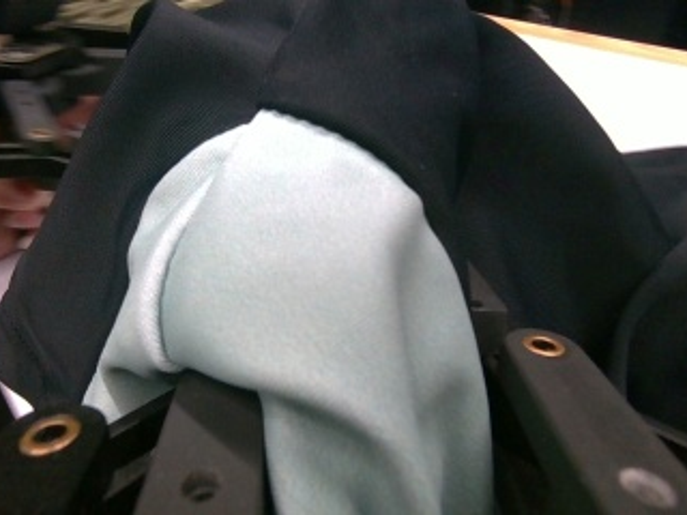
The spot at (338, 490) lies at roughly 60 millimetres from the camera.
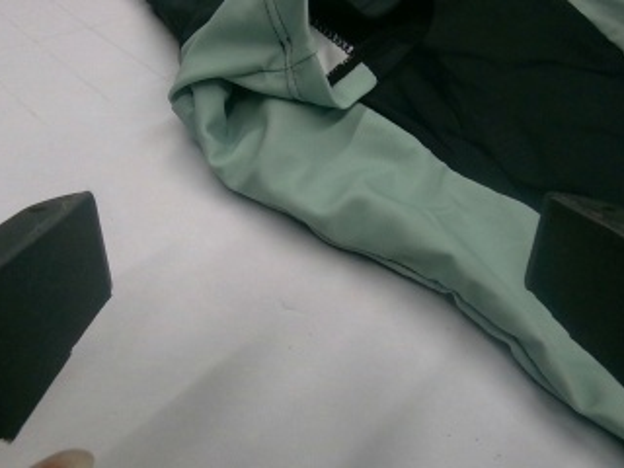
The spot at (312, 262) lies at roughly 147 millimetres from the camera.
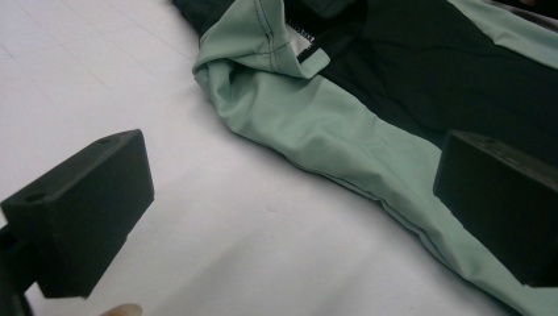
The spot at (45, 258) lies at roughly 52 millimetres from the camera.
